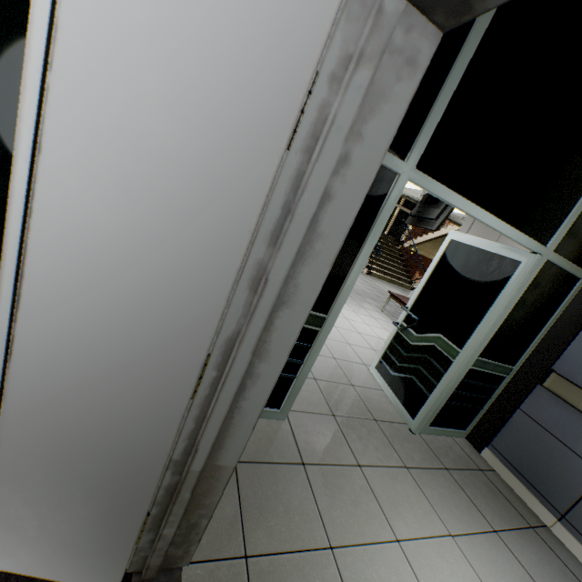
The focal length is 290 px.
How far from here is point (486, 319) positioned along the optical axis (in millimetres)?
2572

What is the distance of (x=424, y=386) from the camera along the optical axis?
9.80 ft

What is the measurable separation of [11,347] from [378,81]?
1.16 metres

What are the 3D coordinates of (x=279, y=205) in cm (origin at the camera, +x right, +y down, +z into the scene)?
(-3, -22, 75)

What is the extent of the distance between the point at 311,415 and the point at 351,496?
703 mm

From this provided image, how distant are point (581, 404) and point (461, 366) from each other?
3.14ft

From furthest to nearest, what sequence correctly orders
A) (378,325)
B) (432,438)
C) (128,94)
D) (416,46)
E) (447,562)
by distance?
(378,325) → (432,438) → (447,562) → (416,46) → (128,94)

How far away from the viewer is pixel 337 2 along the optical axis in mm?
560

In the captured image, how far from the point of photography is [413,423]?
295 centimetres

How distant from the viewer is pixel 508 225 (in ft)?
7.09

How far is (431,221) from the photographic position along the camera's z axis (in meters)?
5.22

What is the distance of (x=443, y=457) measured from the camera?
277 centimetres

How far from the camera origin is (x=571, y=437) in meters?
2.51

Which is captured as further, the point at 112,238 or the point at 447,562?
the point at 447,562

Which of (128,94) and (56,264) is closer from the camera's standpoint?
(128,94)

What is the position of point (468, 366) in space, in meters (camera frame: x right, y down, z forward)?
(1.67, 0.72, 2.74)

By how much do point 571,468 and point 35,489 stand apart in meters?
3.65

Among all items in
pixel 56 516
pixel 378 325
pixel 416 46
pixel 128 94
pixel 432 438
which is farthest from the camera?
pixel 378 325

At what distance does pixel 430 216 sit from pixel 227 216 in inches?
211

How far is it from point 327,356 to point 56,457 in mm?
3065

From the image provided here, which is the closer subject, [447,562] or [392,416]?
[447,562]

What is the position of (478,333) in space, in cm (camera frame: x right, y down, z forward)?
(168, 38, 260)

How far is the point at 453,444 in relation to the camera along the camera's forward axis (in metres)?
3.05
